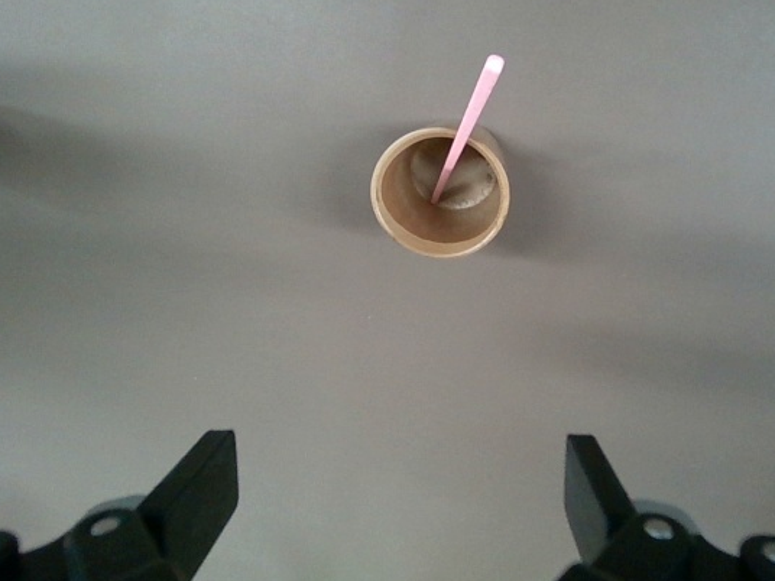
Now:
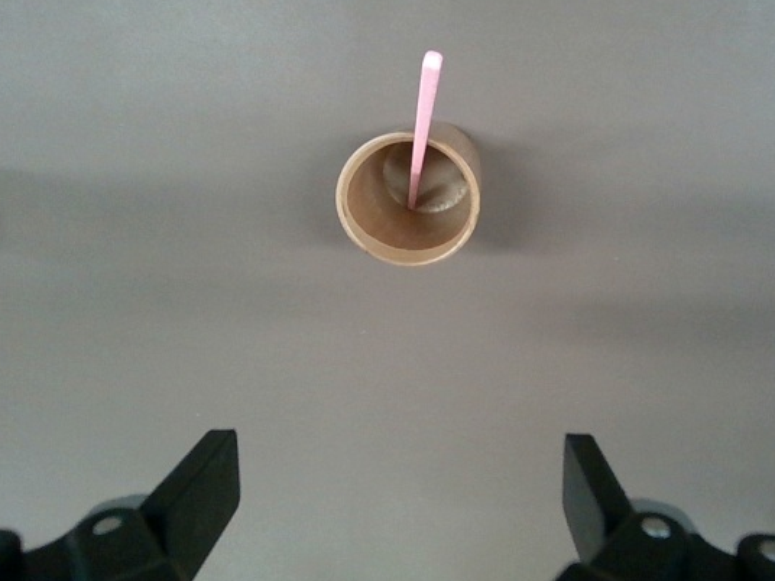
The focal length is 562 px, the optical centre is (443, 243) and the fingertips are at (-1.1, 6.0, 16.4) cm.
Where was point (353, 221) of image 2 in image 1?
[384, 207]
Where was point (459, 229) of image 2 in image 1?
[484, 227]
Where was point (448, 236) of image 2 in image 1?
[472, 233]
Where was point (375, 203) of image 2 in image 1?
[402, 192]
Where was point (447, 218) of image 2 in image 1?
[469, 217]
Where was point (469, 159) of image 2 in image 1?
[502, 162]
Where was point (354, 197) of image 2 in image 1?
[387, 184]
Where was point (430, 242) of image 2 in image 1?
[453, 236]
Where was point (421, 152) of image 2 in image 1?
[460, 149]
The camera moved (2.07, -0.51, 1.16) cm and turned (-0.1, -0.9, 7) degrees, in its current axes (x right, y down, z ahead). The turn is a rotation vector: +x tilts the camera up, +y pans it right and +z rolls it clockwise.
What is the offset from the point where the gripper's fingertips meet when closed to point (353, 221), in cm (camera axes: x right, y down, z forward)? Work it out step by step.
In image 1: (384, 207)
Lens distortion: small
Without the rotation = (384, 207) rotated by (0.1, 0.9, -7) degrees = (389, 213)
Parallax in x = 389 - 353 = 36 px
Pixels from centre = 389 - 443 = -54 px
Depth = (focal length · move right - pixels from centre · move ahead) / parallax = (562 · 2.07 - (-54) · 1.16) / 36 = (1163.34 - (-62.64)) / 36 = 1225.98 / 36 = 34.1 cm
Right of the camera = (x - centre x) · depth / focal length = (353 - 443) · 34.1 / 562 = -5.5 cm
Down from the camera = (y - centre y) · depth / focal length = (221 - 243) · 34.1 / 562 = -1.3 cm
From the fingertips = (right, down, depth) - fingertips = (-5.5, -1.3, 34.1) - (-1.1, 6.0, 16.4) = (-4.4, -7.3, 17.7) cm
Would the fingertips close on that exact spot? no
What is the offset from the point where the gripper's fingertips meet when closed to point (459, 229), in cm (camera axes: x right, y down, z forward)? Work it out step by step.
In image 1: (484, 227)
Lens distortion: small
Without the rotation = (484, 227) rotated by (0.1, 0.9, -7) degrees = (491, 221)
Parallax in x = 491 - 459 = 32 px
Pixels from centre = 491 - 443 = 48 px
Depth = (focal length · move right - pixels from centre · move ahead) / parallax = (562 · 2.07 - 48 · 1.16) / 32 = (1163.34 - 55.68) / 32 = 1107.66 / 32 = 34.6 cm
Right of the camera = (x - centre x) · depth / focal length = (459 - 443) · 34.6 / 562 = 1.0 cm
Down from the camera = (y - centre y) · depth / focal length = (229 - 243) · 34.6 / 562 = -0.9 cm
From the fingertips = (right, down, depth) - fingertips = (1.0, -0.9, 34.6) - (-1.1, 6.0, 16.4) = (2.1, -6.9, 18.2) cm
Would the fingertips close on that exact spot? no
